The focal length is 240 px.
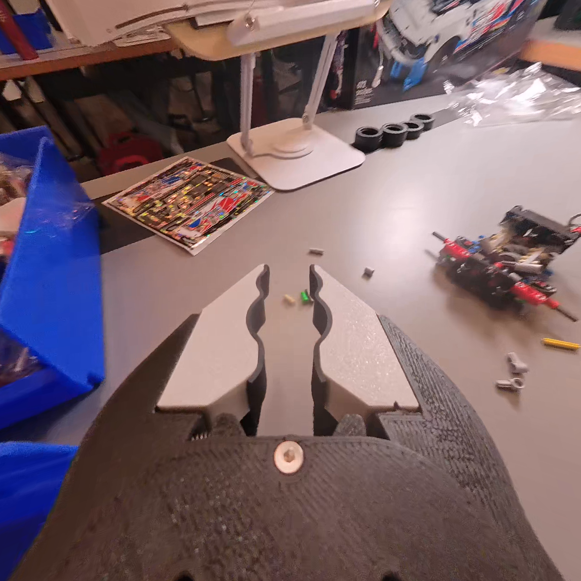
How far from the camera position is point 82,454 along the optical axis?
0.177ft

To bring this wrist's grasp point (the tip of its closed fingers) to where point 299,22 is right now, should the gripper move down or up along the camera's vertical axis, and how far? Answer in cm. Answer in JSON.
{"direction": "up", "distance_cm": 27.2}

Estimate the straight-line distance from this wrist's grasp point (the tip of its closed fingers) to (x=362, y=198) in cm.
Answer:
23.4

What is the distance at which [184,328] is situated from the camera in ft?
0.289

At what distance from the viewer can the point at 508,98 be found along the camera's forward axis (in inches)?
17.93

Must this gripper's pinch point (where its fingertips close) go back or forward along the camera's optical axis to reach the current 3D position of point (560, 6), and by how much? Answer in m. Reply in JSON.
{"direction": "forward", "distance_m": 0.552}

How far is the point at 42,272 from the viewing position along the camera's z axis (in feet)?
0.546

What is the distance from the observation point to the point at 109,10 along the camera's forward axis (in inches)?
7.85

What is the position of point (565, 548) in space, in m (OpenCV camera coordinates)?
(0.152, 0.143, 0.135)

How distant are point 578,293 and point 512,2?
59.3 centimetres

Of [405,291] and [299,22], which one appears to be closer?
[405,291]

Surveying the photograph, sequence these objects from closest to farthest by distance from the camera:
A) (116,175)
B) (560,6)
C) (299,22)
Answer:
(299,22) → (116,175) → (560,6)

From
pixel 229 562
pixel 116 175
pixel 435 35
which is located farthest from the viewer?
pixel 435 35

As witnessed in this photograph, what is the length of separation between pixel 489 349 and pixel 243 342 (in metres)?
0.219

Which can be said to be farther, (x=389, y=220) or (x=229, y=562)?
(x=389, y=220)

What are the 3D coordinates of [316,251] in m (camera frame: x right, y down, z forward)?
(0.030, -0.044, 0.275)

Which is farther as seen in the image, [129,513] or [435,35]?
[435,35]

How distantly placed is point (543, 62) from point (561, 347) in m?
0.707

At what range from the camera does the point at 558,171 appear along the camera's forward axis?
0.347 metres

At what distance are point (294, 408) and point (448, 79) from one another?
71.9 cm

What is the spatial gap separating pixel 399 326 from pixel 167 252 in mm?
267

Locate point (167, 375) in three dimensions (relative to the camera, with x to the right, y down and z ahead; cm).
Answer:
(-3.6, 2.5, 7.1)

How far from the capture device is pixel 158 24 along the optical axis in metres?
0.213

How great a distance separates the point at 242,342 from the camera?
0.083 meters

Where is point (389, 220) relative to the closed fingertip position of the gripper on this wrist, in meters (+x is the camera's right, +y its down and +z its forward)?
(0.123, -0.073, 0.152)

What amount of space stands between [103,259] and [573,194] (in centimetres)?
59.4

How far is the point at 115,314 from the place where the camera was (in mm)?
243
